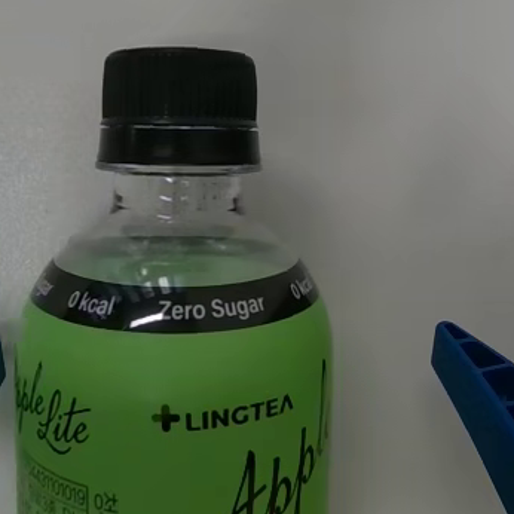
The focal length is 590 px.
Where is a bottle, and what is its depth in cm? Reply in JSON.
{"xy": [177, 443], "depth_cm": 8.9}
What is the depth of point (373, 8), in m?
0.156
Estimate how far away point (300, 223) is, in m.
0.158
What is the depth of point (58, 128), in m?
0.144
